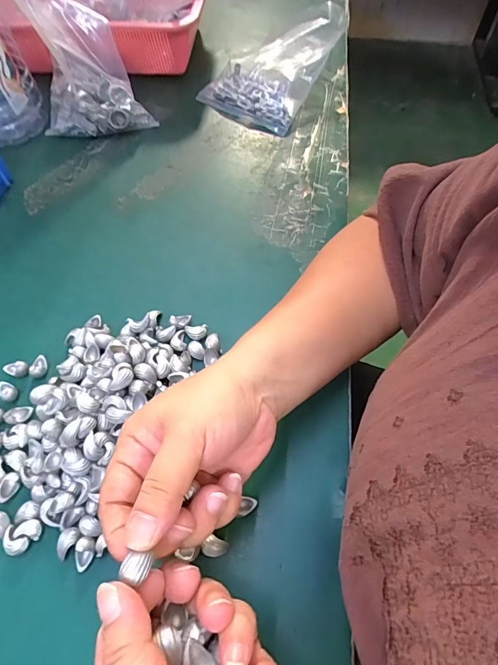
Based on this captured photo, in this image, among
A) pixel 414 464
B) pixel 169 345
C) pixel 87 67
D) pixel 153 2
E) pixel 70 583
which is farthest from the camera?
pixel 153 2

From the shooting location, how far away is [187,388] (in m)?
0.226

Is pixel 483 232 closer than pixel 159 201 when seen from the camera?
Yes

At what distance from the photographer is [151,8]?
52.9 centimetres

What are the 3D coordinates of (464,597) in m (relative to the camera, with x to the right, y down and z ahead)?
(0.084, 0.102, 0.160)

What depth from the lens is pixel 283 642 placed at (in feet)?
0.850

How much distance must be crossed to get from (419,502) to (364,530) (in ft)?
0.125

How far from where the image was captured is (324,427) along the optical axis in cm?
30.8

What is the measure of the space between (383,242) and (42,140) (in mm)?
452

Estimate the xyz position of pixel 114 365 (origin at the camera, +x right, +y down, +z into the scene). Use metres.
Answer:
(-0.104, 0.025, 0.315)

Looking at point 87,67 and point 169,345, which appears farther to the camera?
point 87,67

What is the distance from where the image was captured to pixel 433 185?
0.276 m

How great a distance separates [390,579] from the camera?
19.5 centimetres

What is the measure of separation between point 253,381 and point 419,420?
92 millimetres

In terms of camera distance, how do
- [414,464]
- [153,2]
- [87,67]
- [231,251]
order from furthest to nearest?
1. [153,2]
2. [87,67]
3. [231,251]
4. [414,464]

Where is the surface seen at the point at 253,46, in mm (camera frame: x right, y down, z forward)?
(7, -429, 575)

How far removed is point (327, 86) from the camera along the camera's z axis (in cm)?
52.4

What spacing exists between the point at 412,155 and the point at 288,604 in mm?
1759

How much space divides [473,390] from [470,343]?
23 mm

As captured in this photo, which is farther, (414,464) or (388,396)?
(388,396)

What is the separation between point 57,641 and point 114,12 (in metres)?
0.742

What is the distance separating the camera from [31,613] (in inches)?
10.69

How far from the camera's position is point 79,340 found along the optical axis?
1.158 ft
